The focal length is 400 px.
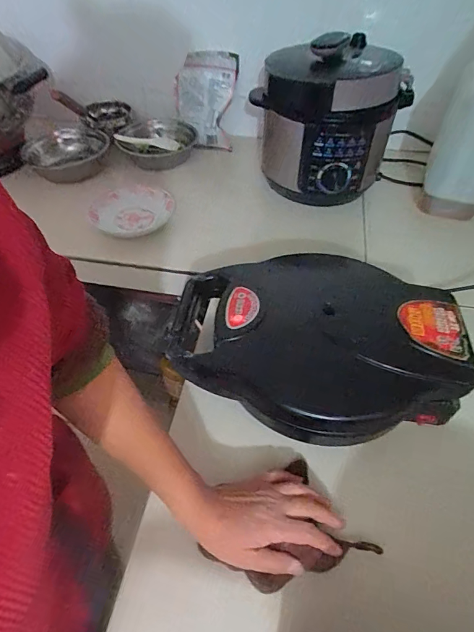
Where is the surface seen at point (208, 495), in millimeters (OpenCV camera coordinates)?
(-30, 189, 423)

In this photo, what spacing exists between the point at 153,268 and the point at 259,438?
393 mm

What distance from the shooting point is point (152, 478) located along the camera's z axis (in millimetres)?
406

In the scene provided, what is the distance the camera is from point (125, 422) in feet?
1.326

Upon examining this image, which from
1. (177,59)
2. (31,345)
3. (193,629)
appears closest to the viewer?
(31,345)

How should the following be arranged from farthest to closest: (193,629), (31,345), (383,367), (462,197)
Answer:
(462,197) > (383,367) > (193,629) > (31,345)

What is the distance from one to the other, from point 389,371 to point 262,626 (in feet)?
0.987

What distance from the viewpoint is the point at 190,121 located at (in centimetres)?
103.9

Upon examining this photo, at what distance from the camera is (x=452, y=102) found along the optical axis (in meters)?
0.869

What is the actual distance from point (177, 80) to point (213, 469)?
0.912 m

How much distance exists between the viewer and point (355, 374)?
1.620 ft

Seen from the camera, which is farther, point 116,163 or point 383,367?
point 116,163

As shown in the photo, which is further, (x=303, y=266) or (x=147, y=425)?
(x=303, y=266)

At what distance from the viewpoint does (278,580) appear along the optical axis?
42.0 centimetres

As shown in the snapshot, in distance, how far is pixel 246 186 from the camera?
3.333 ft

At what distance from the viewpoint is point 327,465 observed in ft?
1.688

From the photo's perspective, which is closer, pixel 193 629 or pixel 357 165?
pixel 193 629

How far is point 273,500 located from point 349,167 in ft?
2.071

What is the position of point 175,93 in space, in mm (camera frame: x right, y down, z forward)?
(-155, -561, 1016)

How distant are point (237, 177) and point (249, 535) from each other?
0.857 metres

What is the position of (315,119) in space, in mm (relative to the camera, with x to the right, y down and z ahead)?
(145, -360, 738)

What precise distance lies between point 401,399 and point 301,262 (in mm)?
265

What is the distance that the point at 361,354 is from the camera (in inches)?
20.04
